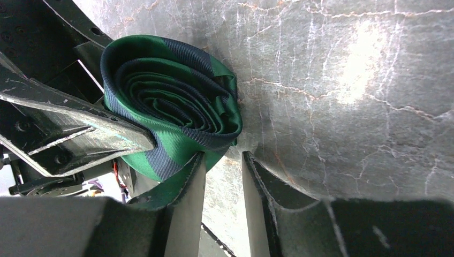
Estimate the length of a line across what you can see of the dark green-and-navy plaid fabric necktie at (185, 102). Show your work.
Physical size ≈ 7.2 cm
Endpoints: (115, 112), (237, 95)
Size in the image = √((237 - 115)² + (112 - 95)²) = 123 px
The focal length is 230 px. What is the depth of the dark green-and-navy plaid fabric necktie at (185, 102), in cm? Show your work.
Depth = focal length · physical size / size in the image = 230 · 7.2 / 123 = 13.5 cm
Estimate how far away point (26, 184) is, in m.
0.328
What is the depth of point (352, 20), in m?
0.089
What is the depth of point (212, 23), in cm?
15.0
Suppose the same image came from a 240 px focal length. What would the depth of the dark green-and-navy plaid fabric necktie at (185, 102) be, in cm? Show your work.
Depth = focal length · physical size / size in the image = 240 · 7.2 / 123 = 14.0 cm
